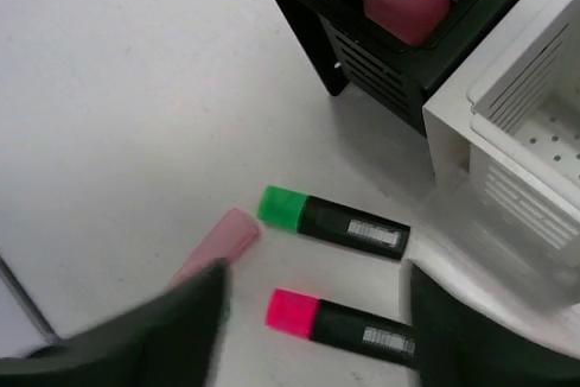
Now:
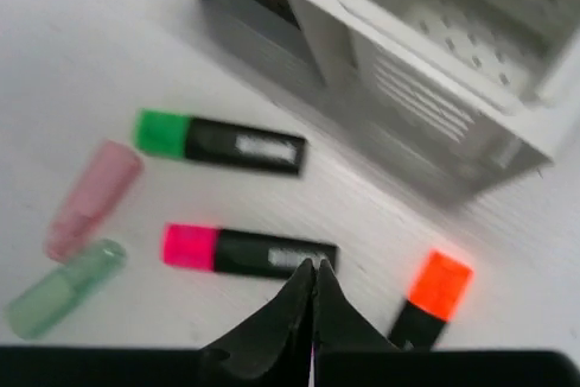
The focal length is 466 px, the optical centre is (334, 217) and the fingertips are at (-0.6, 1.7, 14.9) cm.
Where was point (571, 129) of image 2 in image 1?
out of view
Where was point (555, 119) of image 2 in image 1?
out of view
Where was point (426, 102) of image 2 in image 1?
[530, 210]
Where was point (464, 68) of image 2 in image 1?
[576, 191]
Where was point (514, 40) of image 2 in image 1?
out of view
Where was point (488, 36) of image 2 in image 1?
out of view
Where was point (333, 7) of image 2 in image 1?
[464, 129]
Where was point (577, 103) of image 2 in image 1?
out of view
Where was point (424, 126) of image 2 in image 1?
[522, 227]
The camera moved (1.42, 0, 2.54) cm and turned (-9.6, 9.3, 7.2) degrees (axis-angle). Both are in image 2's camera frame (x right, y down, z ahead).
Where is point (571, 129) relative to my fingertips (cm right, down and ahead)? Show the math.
In image 1: out of view, so can't triangulate
Depth ~ 14.4 cm
Right of the camera = (x - centre x) * depth / focal length = (571 - 334) * 14.4 / 466 = 7.3 cm
Down from the camera = (y - centre y) * depth / focal length = (129 - 217) * 14.4 / 466 = -2.7 cm
From the fingertips = (right, down, depth) - fingertips = (7.3, -2.7, 14.4) - (-0.6, 1.7, 14.9) = (7.9, -4.4, -0.5) cm
Between the fingers? no
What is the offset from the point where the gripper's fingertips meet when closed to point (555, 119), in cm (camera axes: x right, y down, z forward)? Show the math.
In image 1: out of view, so can't triangulate
Depth ~ 14.4 cm
Right of the camera = (x - centre x) * depth / focal length = (555 - 334) * 14.4 / 466 = 6.8 cm
Down from the camera = (y - centre y) * depth / focal length = (119 - 217) * 14.4 / 466 = -3.0 cm
From the fingertips = (right, down, depth) - fingertips = (6.8, -3.0, 14.4) - (-0.6, 1.7, 14.9) = (7.4, -4.7, -0.5) cm
Between the fingers? no
